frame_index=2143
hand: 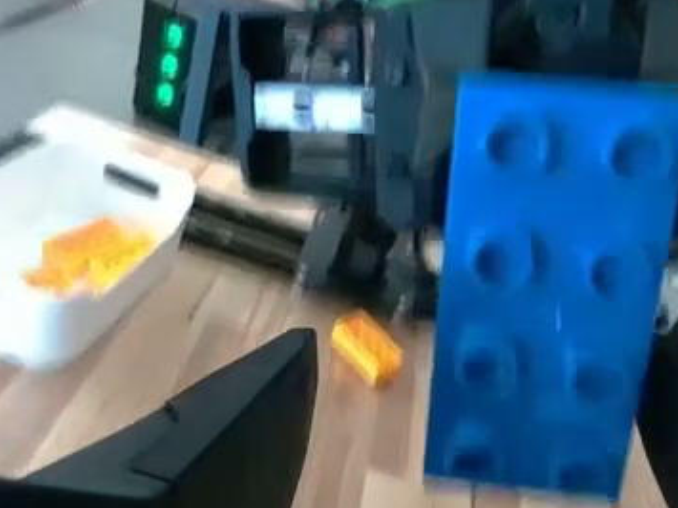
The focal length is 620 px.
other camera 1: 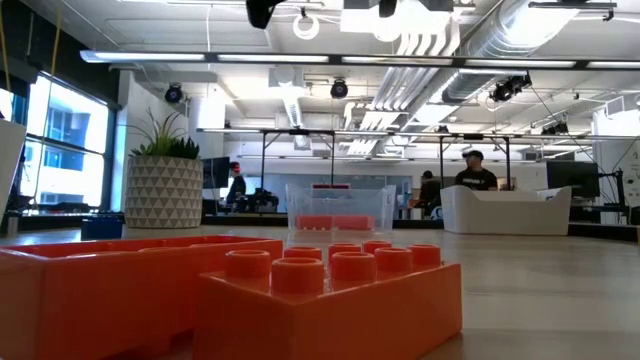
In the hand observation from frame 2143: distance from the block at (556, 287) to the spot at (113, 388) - 46.4 cm.
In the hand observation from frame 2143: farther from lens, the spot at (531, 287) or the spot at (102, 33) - The spot at (102, 33).
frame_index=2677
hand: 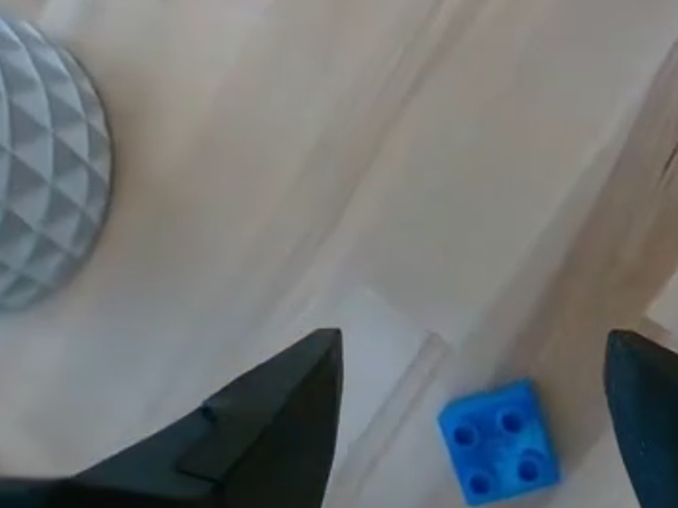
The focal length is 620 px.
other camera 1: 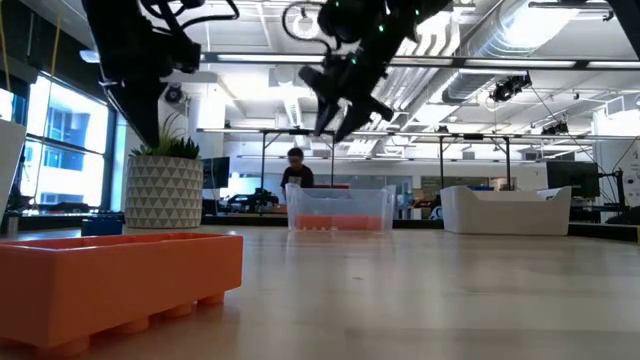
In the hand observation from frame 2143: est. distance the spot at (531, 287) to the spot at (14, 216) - 57.5 cm.
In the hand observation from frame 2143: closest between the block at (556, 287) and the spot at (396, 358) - The block at (556, 287).
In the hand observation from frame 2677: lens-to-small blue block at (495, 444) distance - 19.0 cm.
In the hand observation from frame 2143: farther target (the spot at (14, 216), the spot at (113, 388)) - The spot at (14, 216).
